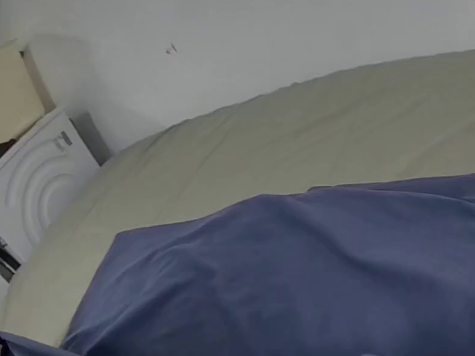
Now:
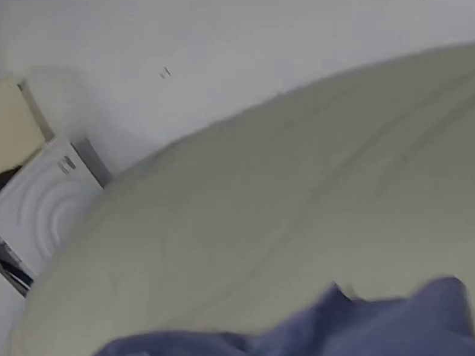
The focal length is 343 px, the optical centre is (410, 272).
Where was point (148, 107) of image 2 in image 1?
[154, 85]
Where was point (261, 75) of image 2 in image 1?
[275, 61]
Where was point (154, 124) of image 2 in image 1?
[158, 104]
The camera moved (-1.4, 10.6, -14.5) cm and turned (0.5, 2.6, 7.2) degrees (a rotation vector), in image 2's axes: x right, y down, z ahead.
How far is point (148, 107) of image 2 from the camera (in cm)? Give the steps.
In image 1: (154, 85)
Lens distortion: too large to triangulate
Estimated depth ≈ 102.9 cm
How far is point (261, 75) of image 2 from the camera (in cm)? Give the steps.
In image 1: (275, 61)
Lens distortion: too large to triangulate
Estimated depth ≈ 101.7 cm
